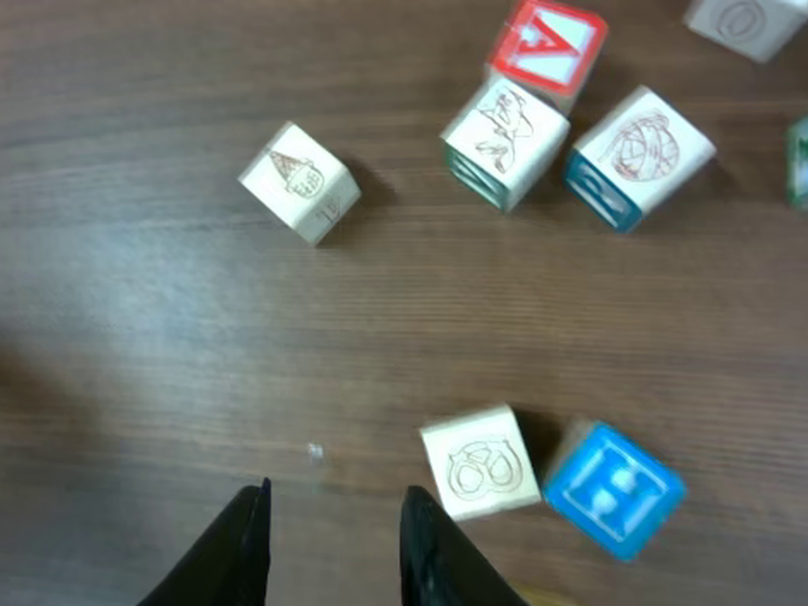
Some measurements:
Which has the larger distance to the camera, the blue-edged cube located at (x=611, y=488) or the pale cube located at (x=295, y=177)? The pale cube.
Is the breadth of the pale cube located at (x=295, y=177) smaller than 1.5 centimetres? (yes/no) No.
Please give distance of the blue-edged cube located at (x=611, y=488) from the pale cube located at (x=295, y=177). Around 146 millimetres.
